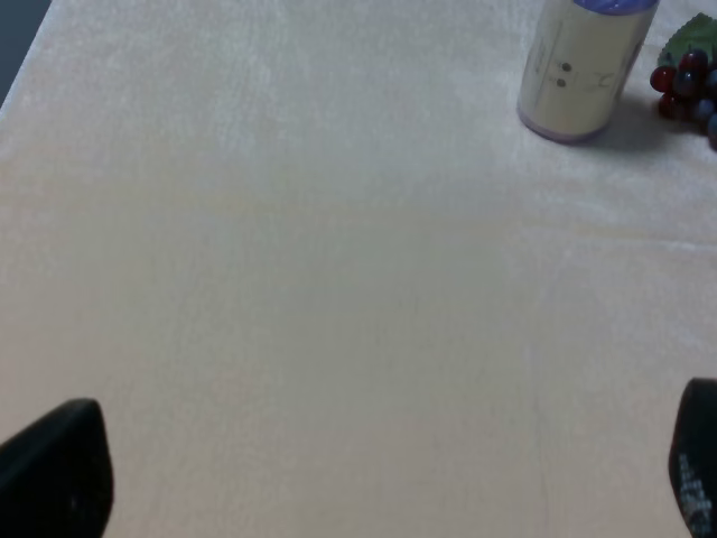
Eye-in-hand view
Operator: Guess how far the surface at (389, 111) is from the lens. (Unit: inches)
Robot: Around 19.2 inches.
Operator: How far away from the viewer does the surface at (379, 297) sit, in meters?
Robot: The camera is 0.389 meters from the surface at (379, 297).
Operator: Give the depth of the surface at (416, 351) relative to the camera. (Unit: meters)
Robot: Depth: 0.367 meters.
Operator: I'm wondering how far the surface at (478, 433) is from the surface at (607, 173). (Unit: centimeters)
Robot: 21.5 centimeters or so.
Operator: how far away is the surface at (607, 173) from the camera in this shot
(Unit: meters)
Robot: I'd say 0.457 meters.
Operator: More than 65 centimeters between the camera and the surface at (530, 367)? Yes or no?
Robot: no
